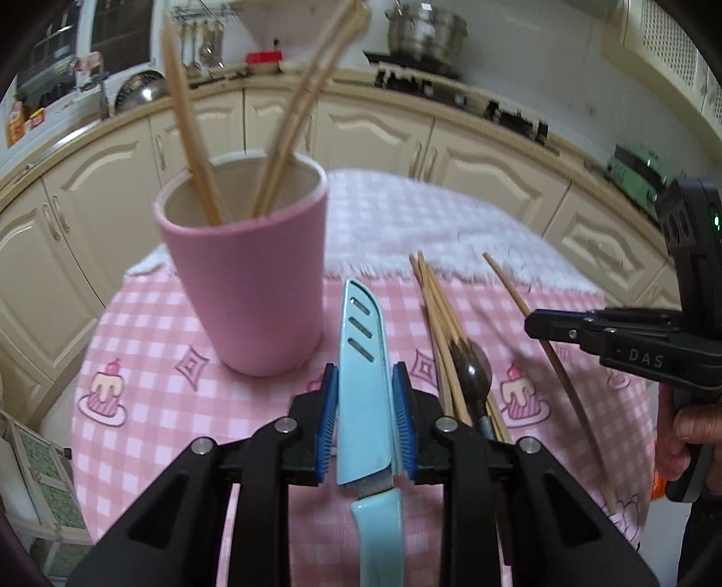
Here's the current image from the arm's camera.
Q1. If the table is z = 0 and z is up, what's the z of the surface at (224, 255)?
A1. 3.8in

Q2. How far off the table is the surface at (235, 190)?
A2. 3.5in

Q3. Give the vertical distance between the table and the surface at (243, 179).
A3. 3.7in

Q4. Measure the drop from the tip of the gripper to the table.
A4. 1.6in

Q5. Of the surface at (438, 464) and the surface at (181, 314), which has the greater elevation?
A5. The surface at (438, 464)

